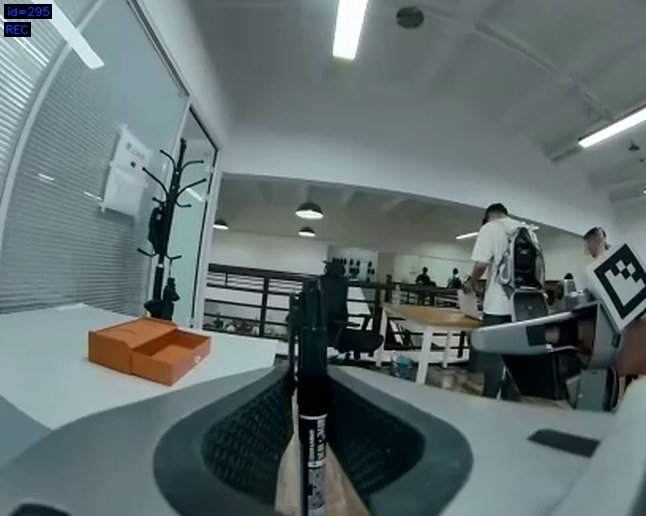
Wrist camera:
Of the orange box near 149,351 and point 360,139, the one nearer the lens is the orange box near 149,351.
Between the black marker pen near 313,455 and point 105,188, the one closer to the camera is the black marker pen near 313,455.
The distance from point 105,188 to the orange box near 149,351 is 3 ft.
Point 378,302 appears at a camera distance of 10 ft.
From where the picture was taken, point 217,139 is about 8 ft away.
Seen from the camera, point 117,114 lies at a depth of 3 ft.
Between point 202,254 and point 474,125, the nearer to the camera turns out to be point 202,254.
